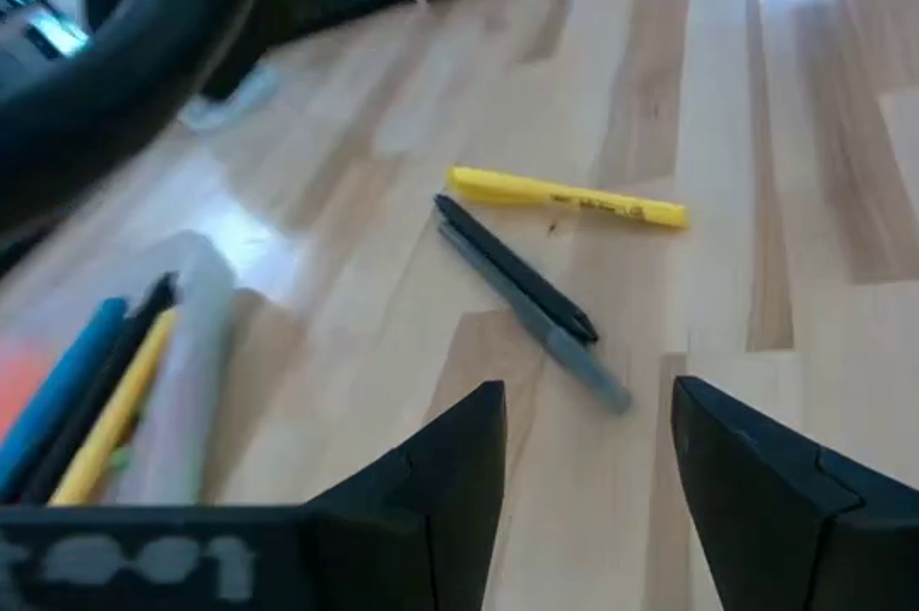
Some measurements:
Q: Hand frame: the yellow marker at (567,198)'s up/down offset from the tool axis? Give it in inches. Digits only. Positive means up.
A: +0.6
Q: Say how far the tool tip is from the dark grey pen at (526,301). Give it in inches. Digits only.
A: 4.8
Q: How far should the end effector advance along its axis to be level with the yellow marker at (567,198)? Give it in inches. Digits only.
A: 6.6
